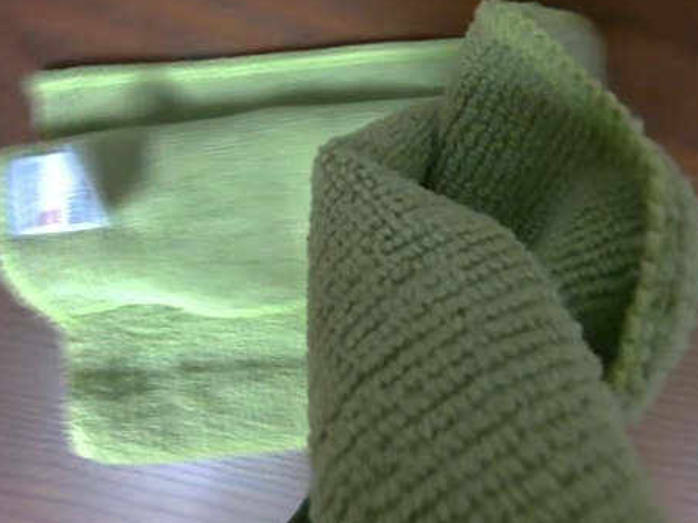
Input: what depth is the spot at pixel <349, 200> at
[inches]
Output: 3.3 in.
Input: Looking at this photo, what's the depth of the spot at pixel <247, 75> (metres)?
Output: 0.149 m.
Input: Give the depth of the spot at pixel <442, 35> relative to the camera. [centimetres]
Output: 14.4 cm.
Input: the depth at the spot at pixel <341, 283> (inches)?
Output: 3.0 in.
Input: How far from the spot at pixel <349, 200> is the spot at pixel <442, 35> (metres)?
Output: 0.086 m.
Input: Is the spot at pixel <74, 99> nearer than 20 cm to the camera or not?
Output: Yes.
